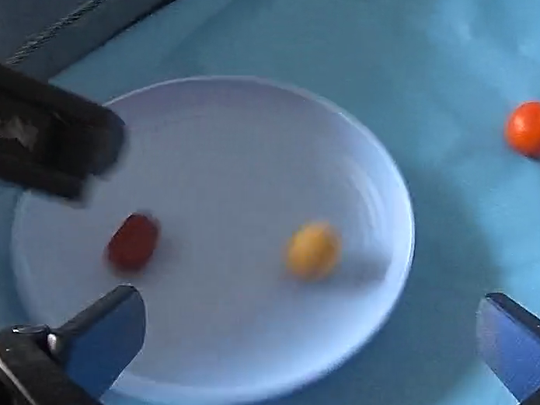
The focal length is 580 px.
If the dark red date slid steadily rightward across the picture while the orange fruit at [533, 128] stayed put, would their side-to-side gap shrink at first? yes
Which side should I shove the dark red date from, left or right, so it slides out of the frame across the more distant side edge? left
If you cropped inward from the right edge of this photo, which would be cut off first, the orange fruit at [533, 128] or the small yellow fruit at [311, 251]? the orange fruit
